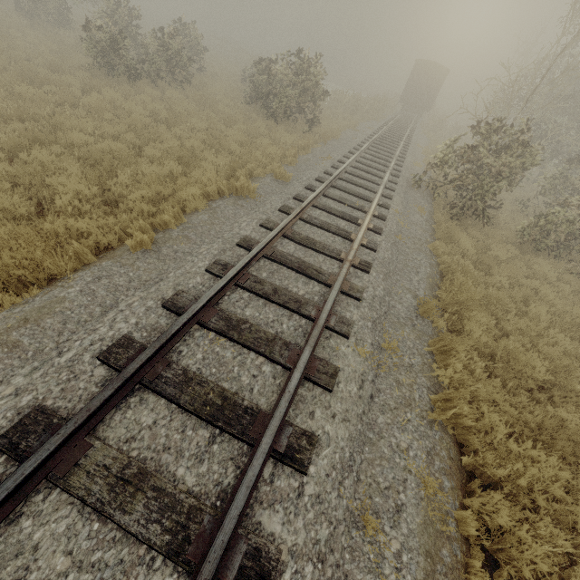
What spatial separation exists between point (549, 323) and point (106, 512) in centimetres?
910

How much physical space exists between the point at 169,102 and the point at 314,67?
275 inches

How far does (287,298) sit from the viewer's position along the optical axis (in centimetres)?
459

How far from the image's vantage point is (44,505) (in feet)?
7.27

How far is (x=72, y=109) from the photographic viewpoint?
10.2m

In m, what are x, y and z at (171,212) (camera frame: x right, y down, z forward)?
(-2.36, -1.55, 5.80)

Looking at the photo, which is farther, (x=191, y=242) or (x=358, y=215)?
(x=358, y=215)

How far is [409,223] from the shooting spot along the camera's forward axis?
891cm

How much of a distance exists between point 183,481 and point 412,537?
2.25 meters

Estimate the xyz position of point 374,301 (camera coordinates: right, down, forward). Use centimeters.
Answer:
(154, 21, 525)

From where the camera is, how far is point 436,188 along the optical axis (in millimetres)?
11828

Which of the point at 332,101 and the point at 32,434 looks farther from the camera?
the point at 332,101

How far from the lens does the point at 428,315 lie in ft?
17.5

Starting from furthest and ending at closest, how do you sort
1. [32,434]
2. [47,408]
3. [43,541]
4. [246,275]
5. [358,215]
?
[358,215], [246,275], [47,408], [32,434], [43,541]

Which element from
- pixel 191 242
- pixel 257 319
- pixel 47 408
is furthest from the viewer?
pixel 191 242

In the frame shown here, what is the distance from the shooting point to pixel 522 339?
6.21 m

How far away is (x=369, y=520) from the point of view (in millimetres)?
2807

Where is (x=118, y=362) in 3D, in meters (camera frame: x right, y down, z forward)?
(-1.86, 0.78, 3.13)

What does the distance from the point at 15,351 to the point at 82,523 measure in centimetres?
203

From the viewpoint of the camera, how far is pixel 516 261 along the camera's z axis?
29.3 ft

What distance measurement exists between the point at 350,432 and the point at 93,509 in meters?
2.45

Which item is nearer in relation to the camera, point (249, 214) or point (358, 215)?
point (249, 214)
